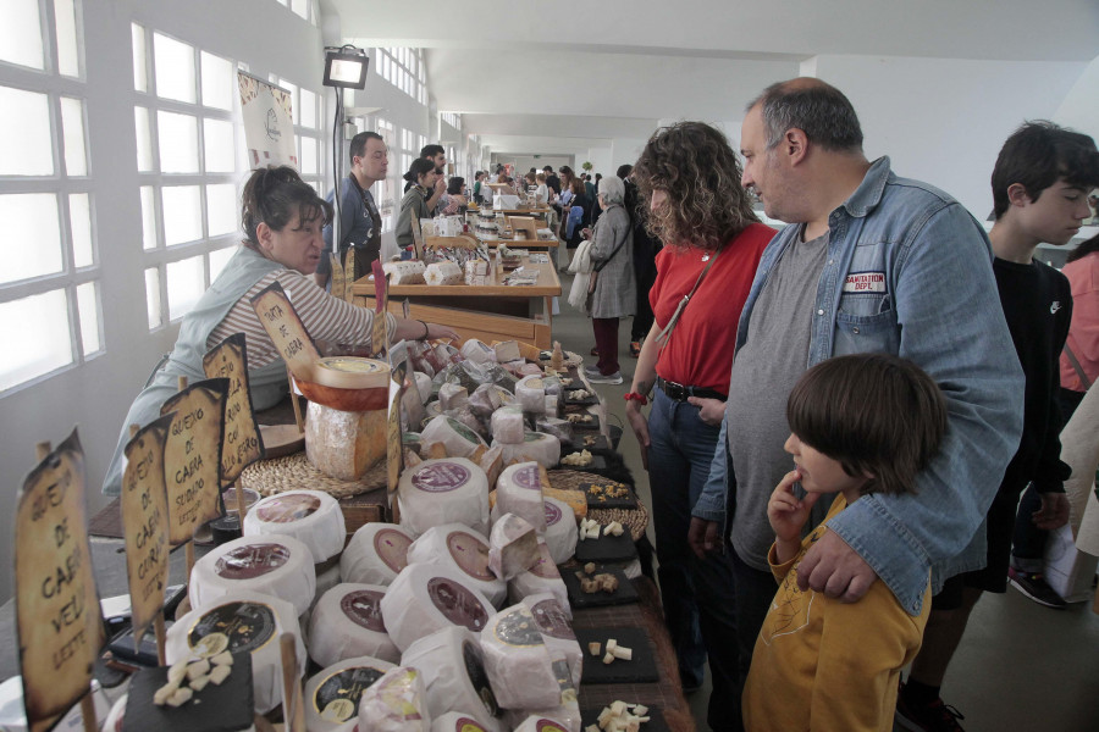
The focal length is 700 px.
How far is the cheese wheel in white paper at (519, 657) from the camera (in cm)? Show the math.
Opposite edges: (505, 609), (534, 710)
Actual size ≈ 12.4 cm
Size in the image = √((534 - 505)² + (710 - 609)²) = 105 px
Distance = focal length × actual size / size in the image = 700 × 12.4 / 105 = 82.7 cm
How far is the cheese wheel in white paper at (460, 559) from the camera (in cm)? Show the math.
Opposite edges: (409, 546), (506, 594)
Actual size ≈ 16.3 cm
Size in the image = √((506 - 409)² + (594 - 546)²) = 108 px
Distance = focal length × actual size / size in the image = 700 × 16.3 / 108 = 105.6 cm
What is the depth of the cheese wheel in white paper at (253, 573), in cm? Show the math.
Opposite edges: (191, 569), (316, 577)
Actual size ≈ 16.3 cm
Size in the image = √((316 - 191)² + (577 - 569)²) = 125 px
Distance = focal length × actual size / size in the image = 700 × 16.3 / 125 = 91.3 cm
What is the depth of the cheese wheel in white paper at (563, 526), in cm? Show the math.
Opposite edges: (556, 499), (558, 564)
Actual size ≈ 12.3 cm
Size in the image = √((558 - 556)² + (564 - 499)²) = 65 px
Distance = focal length × actual size / size in the image = 700 × 12.3 / 65 = 132.5 cm
